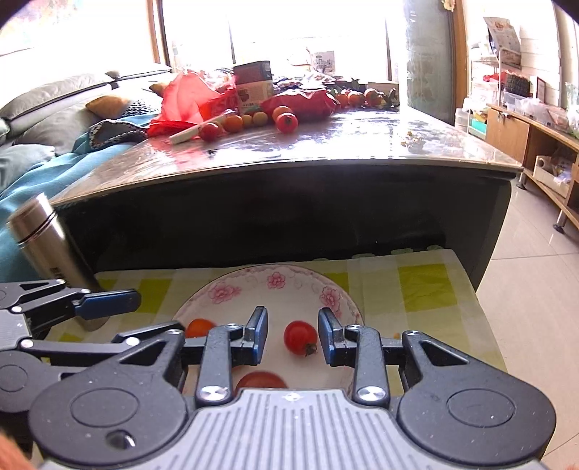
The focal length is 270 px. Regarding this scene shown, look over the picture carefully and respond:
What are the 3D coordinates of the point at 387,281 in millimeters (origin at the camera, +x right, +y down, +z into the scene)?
(99, 32, 268)

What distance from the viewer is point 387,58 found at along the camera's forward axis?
1.882 metres

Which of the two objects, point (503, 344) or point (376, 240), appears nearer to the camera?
point (376, 240)

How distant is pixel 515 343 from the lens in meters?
0.457

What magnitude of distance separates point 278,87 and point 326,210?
410 mm

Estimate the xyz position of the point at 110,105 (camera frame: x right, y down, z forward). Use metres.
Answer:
(-0.843, -0.675, 0.903)

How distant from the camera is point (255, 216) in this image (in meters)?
0.280

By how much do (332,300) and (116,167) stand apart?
0.379 meters

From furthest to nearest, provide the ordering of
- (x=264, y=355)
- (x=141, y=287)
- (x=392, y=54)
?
(x=392, y=54) > (x=141, y=287) > (x=264, y=355)

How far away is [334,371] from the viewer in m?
0.197

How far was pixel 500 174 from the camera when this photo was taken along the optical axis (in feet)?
0.695

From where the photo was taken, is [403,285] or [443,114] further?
[443,114]

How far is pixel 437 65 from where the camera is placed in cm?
184.6

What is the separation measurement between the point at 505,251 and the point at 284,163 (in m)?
0.883

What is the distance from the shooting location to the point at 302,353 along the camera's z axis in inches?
8.52

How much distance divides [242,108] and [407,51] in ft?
7.680

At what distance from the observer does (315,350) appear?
21.8 centimetres

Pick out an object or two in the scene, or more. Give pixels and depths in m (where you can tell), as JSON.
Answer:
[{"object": "yellow-and-white checked cloth", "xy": [419, 289], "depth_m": 0.252}, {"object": "dark stalk", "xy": [311, 349], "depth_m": 0.216}, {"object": "larger red tomato", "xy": [260, 381], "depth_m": 0.169}, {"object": "brushed steel flask", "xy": [50, 246]}]
